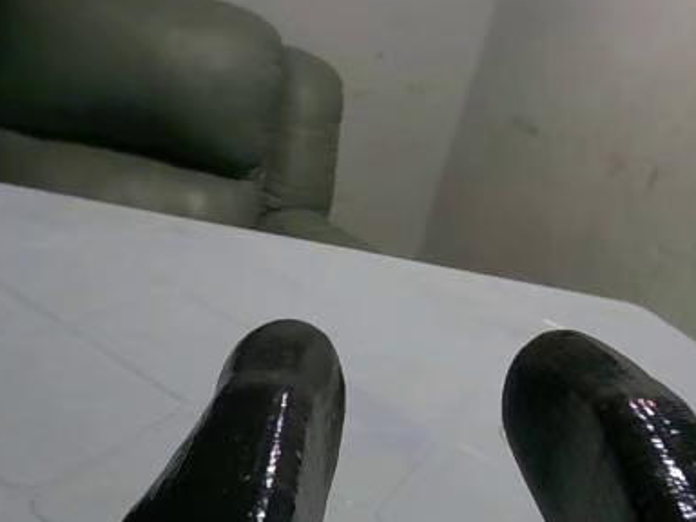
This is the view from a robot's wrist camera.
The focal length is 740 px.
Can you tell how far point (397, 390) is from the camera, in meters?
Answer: Relative to the camera, point (397, 390) sits at a depth of 0.48 meters.
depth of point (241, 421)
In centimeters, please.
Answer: The estimated depth of point (241, 421) from the camera is 7 centimeters.
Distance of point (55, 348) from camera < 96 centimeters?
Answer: Yes.
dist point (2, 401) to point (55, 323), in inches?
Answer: The estimated distance from point (55, 323) to point (2, 401) is 4 inches.
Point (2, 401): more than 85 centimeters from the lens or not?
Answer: No.
